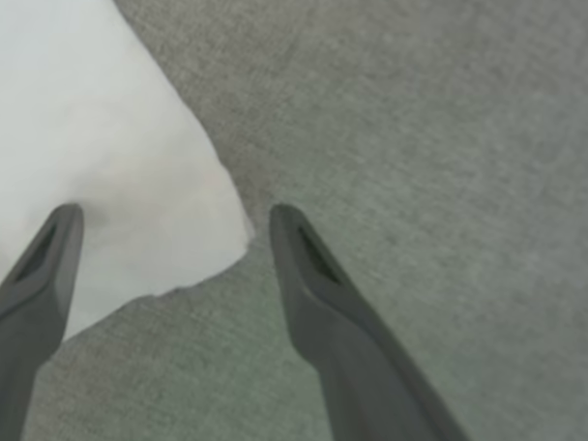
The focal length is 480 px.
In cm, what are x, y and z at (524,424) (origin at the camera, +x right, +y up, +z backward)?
(6.3, -5.7, -15.3)

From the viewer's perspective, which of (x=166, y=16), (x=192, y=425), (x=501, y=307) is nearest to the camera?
(x=166, y=16)

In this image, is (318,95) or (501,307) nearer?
(318,95)

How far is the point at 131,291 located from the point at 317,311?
51mm

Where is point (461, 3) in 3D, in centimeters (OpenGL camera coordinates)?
(4.0, 5.3, -12.4)

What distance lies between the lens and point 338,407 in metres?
0.08

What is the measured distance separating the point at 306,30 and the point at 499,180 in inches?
2.51

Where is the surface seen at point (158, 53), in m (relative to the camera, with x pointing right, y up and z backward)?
(-0.030, 0.038, -0.102)

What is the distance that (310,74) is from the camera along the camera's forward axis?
0.11 metres

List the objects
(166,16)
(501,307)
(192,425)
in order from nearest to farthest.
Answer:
(166,16)
(192,425)
(501,307)

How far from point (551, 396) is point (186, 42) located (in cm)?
14.0

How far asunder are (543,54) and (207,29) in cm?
8.7

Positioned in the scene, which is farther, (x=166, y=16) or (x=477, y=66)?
(x=477, y=66)

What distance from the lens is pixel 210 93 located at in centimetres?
10.7

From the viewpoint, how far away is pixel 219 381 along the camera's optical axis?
0.401 ft

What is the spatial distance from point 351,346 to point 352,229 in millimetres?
50

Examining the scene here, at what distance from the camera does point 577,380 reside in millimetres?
156

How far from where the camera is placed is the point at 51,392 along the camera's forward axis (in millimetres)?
110

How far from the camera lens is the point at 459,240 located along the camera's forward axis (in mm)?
136

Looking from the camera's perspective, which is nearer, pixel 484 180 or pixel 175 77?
pixel 175 77

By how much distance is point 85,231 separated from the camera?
10.4 centimetres

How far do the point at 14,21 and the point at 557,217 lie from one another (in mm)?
145

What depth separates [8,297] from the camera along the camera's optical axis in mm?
72
